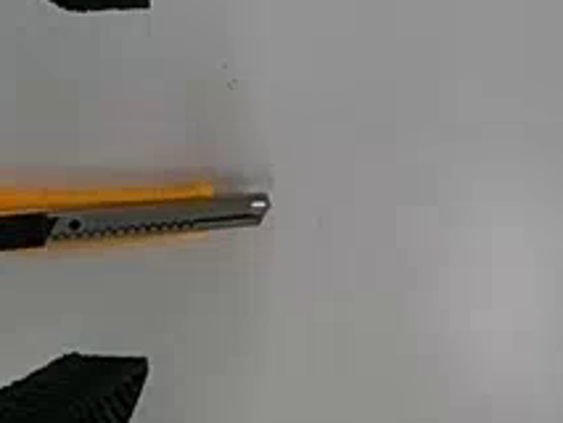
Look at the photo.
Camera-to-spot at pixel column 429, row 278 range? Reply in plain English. The spot at pixel column 429, row 278 sits 389 millimeters from the camera.
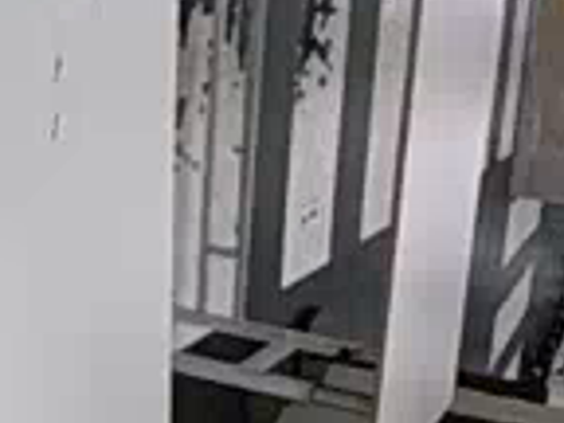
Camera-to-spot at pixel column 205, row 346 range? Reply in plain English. The spot at pixel column 205, row 346 sits 2394 millimeters from the camera.
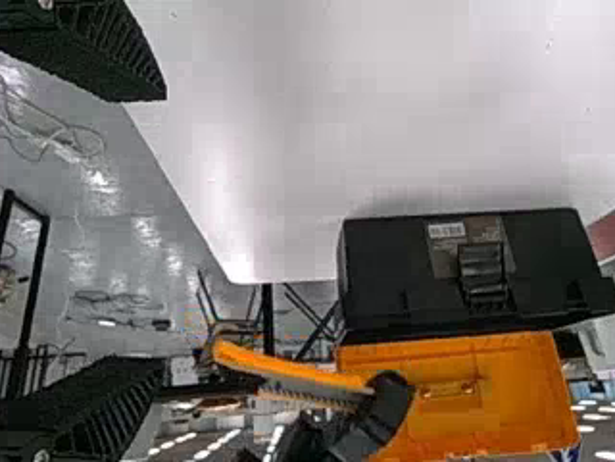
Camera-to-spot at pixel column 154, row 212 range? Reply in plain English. The spot at pixel column 154, row 212 sits 2243 millimeters from the camera.
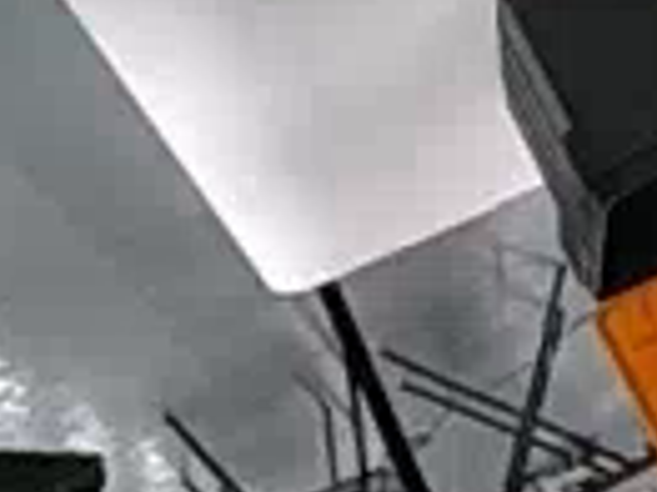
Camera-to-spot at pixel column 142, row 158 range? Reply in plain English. The spot at pixel column 142, row 158 sits 2070 millimeters from the camera.
